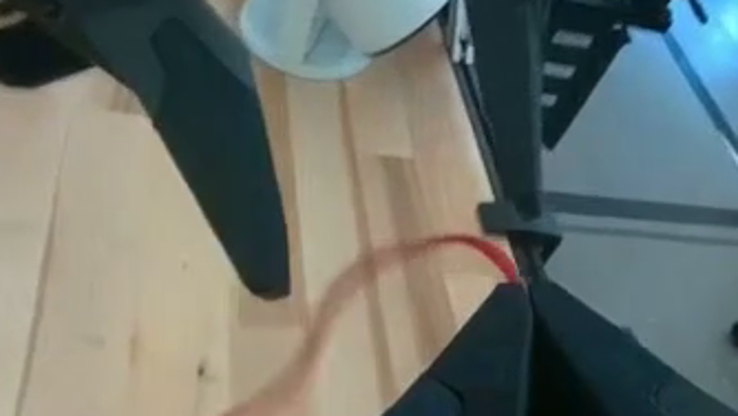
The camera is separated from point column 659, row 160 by 202.0 centimeters.
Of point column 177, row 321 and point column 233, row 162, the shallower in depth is point column 233, row 162.
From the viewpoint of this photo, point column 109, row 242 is 40.4 centimeters away.
